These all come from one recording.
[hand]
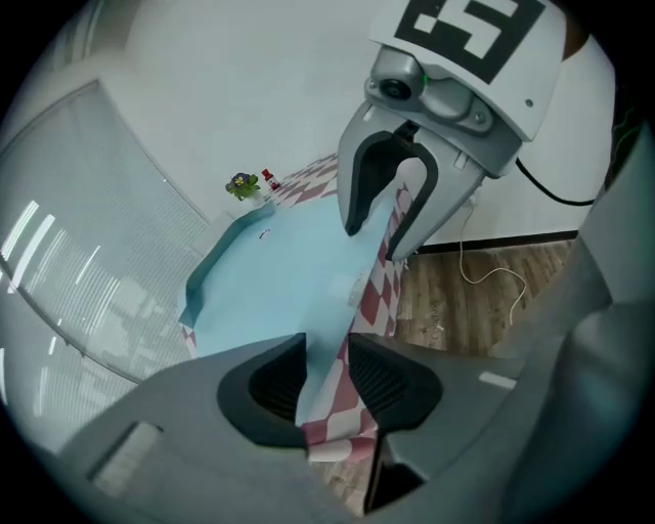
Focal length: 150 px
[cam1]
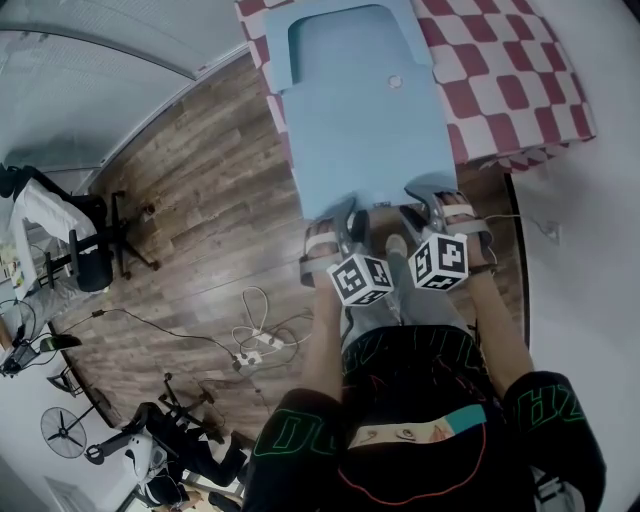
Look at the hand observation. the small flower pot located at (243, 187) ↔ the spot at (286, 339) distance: 0.566 m
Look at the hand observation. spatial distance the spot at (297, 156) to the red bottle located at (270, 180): 0.175 m
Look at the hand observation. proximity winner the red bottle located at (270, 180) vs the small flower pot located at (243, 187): The small flower pot
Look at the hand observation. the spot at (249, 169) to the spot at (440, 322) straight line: 1.298 m
